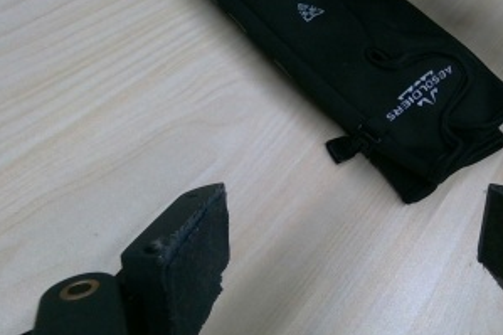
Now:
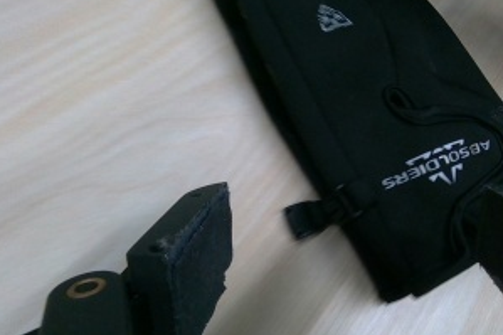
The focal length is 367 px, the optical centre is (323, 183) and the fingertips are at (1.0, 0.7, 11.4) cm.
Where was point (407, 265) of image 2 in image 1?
[423, 160]
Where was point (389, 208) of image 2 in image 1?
[397, 132]
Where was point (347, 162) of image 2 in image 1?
[357, 110]
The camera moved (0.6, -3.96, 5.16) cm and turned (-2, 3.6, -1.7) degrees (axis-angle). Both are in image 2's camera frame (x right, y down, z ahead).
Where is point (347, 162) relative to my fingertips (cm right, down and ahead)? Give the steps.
Same point in image 1: (357, 110)
Lens distortion: small
Corrected for the turn = (357, 110) rotated by (2, -3.6, 1.7) degrees = (336, 98)
Parallax in y = 98 - 162 = -64 px
Pixels from centre = 98 - 183 = -85 px
Depth = (focal length * move down - pixels from centre * move ahead) / parallax = (367 * (-3.96) - (-85) * 5.16) / (-64) = (-1453.32 - (-438.6)) / (-64) = -1014.72 / (-64) = 15.9 cm
Right of the camera = (x - centre x) * depth / focal length = (347 - 323) * 15.9 / 367 = 1.0 cm
Down from the camera = (y - centre y) * depth / focal length = (162 - 183) * 15.9 / 367 = -0.9 cm
Offset = (right, down, depth) - fingertips = (1.0, -0.9, 15.9) - (1.0, 0.7, 11.4) = (0.0, -1.6, 4.5) cm
Is that point where the fingertips would close? no
